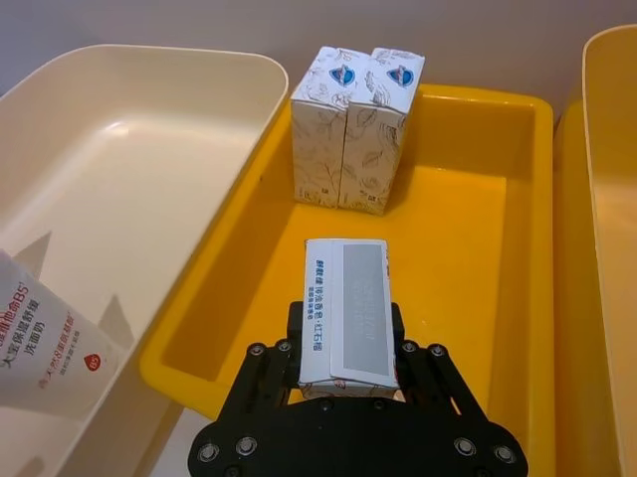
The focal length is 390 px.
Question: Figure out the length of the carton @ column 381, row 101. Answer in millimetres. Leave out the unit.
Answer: 112

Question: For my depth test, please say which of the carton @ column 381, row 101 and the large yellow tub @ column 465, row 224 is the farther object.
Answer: large yellow tub

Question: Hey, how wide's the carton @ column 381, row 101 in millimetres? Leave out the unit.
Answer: 35

